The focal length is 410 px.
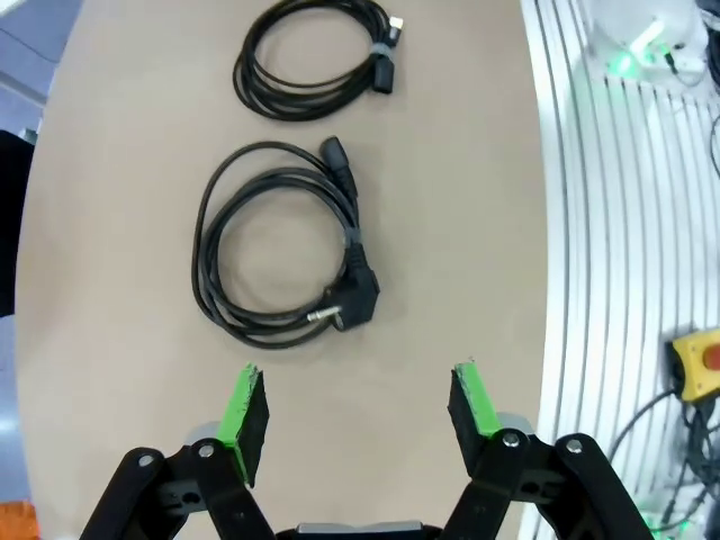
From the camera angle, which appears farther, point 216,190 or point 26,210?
point 26,210

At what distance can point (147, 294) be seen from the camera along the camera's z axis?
1.178ft

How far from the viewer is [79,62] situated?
0.399 m

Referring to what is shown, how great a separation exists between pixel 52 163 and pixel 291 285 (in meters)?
0.358

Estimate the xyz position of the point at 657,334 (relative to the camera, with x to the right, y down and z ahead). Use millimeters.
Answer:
(397, 74, 435)

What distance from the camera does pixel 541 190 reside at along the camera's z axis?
32.3cm

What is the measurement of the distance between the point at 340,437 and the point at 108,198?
13.24 inches

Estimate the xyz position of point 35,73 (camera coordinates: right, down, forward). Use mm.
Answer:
(-1670, -1062, 1423)

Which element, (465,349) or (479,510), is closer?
(479,510)

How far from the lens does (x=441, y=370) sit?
12.75 inches

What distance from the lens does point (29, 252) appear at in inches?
15.17

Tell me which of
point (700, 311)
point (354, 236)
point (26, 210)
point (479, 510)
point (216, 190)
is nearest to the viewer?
point (479, 510)

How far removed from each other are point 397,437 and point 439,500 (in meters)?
0.072

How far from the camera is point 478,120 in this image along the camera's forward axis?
1.093 ft

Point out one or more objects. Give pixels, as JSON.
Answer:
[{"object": "thinner cable", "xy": [316, 68]}, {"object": "plug cable", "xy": [276, 264]}]

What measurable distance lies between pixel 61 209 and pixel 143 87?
0.560 ft

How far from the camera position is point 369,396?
0.329 metres

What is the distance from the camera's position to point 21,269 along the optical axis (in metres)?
0.386
